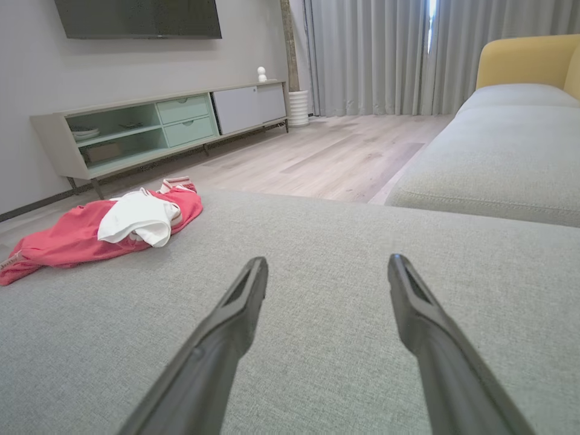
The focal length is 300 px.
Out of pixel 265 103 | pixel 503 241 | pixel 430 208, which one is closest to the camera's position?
pixel 503 241

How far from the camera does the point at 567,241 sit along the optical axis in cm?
28.4

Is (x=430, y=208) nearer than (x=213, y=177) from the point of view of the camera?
Yes

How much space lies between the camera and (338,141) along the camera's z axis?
2.55 metres

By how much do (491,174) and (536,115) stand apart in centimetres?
68.3

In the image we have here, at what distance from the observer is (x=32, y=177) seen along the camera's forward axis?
1888 millimetres

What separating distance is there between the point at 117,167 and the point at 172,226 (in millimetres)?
1762

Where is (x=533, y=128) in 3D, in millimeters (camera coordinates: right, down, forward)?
(695, -259, 789)

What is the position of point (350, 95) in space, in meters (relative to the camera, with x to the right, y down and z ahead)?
(0.752, -1.509, 3.755)

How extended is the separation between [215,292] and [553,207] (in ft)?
1.77

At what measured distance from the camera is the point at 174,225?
1.413 ft

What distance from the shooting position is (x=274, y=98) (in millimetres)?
2951

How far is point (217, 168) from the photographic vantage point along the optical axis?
2.24m

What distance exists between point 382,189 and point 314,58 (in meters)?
2.97

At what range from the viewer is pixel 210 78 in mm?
2781

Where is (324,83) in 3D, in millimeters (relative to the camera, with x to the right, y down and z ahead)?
(448, -1689, 3871)

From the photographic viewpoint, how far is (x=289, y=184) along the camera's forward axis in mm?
1725

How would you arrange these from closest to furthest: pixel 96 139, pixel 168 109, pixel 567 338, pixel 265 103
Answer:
pixel 567 338
pixel 96 139
pixel 168 109
pixel 265 103

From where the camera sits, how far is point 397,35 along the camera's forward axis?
3.22 metres

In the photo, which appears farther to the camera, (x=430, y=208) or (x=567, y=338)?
(x=430, y=208)

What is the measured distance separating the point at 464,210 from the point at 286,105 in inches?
111.61

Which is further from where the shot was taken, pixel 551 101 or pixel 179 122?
pixel 179 122

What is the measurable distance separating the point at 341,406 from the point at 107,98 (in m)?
2.50
